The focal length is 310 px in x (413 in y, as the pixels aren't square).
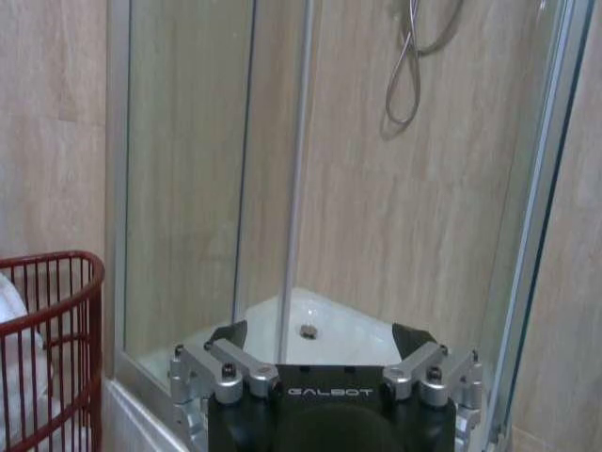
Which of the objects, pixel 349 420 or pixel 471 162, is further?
pixel 471 162

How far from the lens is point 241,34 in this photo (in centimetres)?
54.8

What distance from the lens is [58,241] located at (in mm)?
644

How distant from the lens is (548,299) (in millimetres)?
977

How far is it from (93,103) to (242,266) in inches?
17.34

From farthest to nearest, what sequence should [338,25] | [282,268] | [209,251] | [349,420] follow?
1. [338,25]
2. [209,251]
3. [282,268]
4. [349,420]

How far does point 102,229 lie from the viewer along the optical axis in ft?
2.321

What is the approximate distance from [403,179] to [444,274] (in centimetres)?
30.4

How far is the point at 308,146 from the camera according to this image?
1285 mm

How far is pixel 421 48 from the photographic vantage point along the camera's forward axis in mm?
1138

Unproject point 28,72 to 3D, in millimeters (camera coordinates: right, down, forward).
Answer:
(-520, -221, 575)

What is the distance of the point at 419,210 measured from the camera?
1157mm

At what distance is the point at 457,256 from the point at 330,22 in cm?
88.2

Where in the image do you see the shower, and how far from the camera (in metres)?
(320, 334), 1.176 metres

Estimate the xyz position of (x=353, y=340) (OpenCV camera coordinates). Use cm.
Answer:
(18.0, 31.7, 117.1)

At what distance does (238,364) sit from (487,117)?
1157 millimetres

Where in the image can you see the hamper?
(56, 330)

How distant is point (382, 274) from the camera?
1232mm

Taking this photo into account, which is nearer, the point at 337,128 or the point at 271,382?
the point at 271,382
